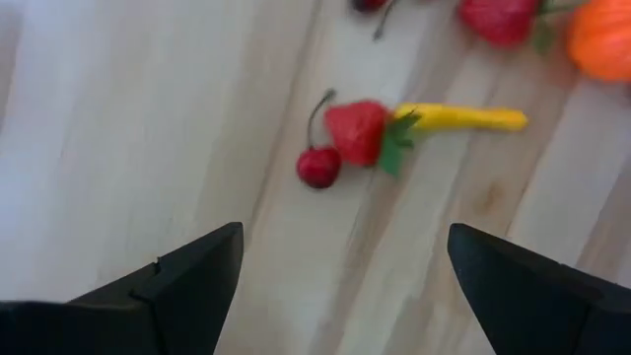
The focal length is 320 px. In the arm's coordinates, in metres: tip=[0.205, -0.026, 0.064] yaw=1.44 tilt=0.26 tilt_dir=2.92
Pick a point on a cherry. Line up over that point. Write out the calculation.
Cherry: pixel (318, 166)
Spot straight below the gripper: (333, 204)
Offset right in the picture ≈ -0.008 m
Offset up in the picture ≈ 0.022 m
Picture right, in the arm's axes = (cos(yaw), sin(yaw)) = (cos(1.44), sin(1.44)) = (0.130, 0.991)
Picture up, in the arm's axes = (-sin(yaw), cos(yaw)) = (-0.991, 0.130)
Move = offset right × picture right + offset up × picture up = -0.008 × (0.130, 0.991) + 0.022 × (-0.991, 0.130) = (-0.023, -0.005) m
Target = tip + move = (0.205, -0.026) + (-0.023, -0.005) = (0.182, -0.031) m
Distance to move = √((-0.023)² + (-0.005)²) = 0.024 m
Lined up before moving (within 0.02 m)? 0.024 ≥ 0.02, so no
